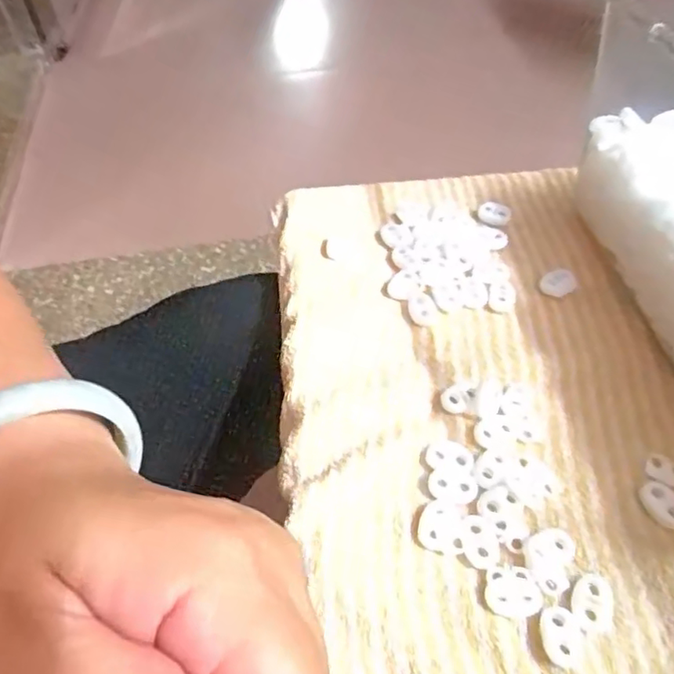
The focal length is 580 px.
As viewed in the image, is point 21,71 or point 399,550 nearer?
point 399,550

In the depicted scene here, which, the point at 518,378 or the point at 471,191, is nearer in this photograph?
the point at 518,378

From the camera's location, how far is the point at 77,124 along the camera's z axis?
59.09 inches

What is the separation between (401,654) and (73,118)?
1614 millimetres

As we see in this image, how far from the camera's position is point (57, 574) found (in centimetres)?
11.5

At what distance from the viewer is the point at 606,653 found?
228 mm

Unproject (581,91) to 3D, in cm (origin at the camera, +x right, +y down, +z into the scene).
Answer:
(74.7, -75.0, 177.2)

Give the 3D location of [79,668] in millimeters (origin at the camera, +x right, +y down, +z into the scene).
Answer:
(-46, 59, 103)

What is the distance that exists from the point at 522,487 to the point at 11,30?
1.729 m

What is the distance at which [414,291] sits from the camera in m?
0.348

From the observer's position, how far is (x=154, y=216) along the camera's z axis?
156.9cm

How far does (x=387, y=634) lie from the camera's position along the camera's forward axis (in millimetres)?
234

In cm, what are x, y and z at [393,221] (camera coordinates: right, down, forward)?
(3.8, -7.8, 39.0)

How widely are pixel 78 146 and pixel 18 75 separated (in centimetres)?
20.8

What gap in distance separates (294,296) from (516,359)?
0.135 metres

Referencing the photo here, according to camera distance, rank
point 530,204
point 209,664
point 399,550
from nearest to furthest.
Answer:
1. point 209,664
2. point 399,550
3. point 530,204

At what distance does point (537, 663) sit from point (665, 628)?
55mm

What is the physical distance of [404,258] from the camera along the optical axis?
0.363 meters

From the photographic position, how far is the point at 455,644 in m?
0.233

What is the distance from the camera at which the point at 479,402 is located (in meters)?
0.296

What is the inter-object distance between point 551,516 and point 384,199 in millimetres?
238

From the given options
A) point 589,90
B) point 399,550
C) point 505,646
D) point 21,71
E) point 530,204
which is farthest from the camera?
point 589,90
